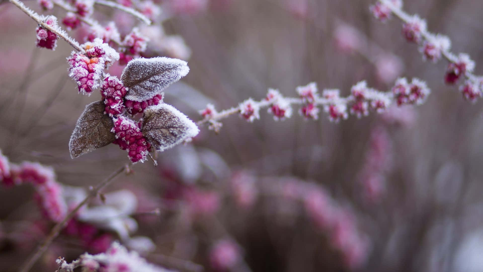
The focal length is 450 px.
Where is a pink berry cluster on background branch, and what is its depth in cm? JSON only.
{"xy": [326, 99], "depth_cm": 18.2}
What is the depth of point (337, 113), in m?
0.178
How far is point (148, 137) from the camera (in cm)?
14.4
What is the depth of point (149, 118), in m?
0.145
